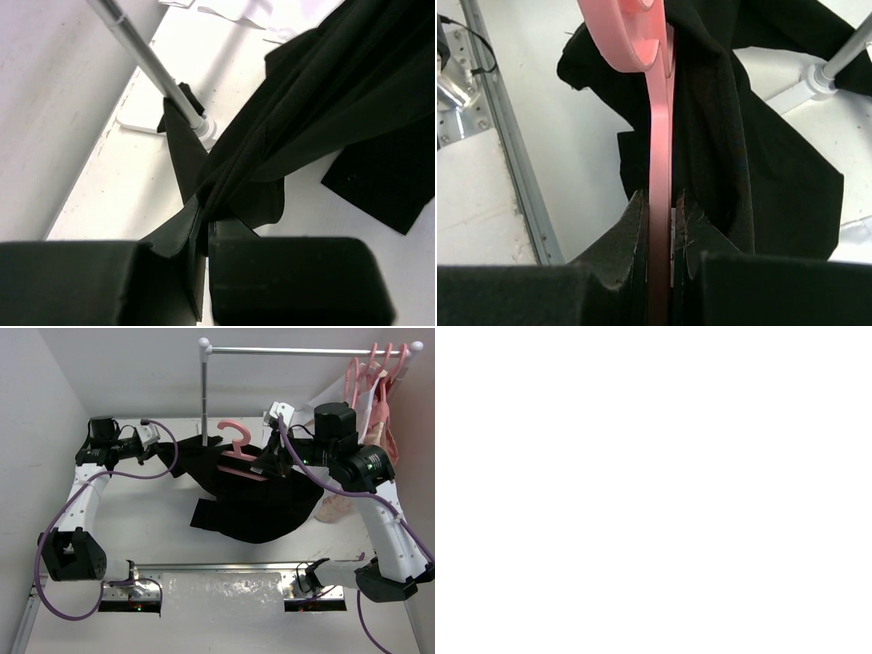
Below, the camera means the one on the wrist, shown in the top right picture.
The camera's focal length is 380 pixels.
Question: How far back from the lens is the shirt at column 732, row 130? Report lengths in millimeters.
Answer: ~164 millimeters

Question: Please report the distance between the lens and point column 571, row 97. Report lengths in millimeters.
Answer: ~614 millimeters

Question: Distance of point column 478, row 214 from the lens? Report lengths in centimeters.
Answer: ~56.2 centimeters

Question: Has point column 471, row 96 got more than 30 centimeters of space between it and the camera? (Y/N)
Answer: Y

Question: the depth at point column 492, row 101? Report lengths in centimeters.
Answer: ~61.4 centimeters

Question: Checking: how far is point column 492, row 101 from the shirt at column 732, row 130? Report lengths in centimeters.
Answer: ~54.6 centimeters

